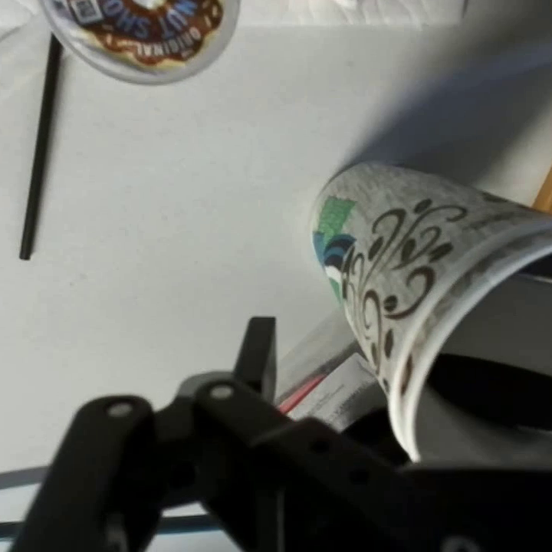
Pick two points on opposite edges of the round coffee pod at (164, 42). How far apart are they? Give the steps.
True span ≈ 4.3 cm
Edges: (60, 42), (228, 42)
Apparent span = 228 - 60 = 168 px
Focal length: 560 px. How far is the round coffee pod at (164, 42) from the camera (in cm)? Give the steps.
Distance = focal length * true span / apparent span = 560 * 4.3 / 168 = 14.3 cm
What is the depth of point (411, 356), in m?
0.141
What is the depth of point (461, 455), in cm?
17.2
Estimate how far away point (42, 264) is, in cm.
22.1
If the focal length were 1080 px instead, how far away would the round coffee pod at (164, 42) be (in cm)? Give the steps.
Distance = focal length * true span / apparent span = 1080 * 4.3 / 168 = 27.6 cm
